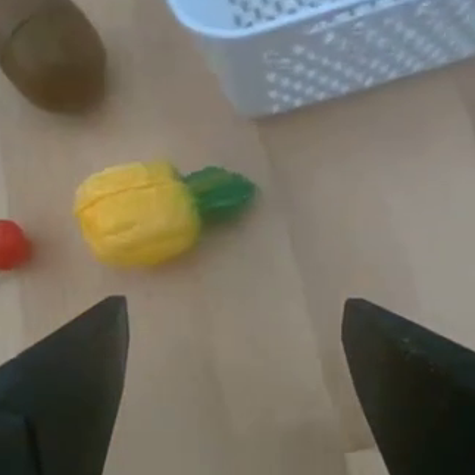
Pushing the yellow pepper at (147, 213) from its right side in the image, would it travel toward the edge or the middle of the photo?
The edge.
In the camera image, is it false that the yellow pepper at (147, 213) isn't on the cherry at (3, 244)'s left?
No.
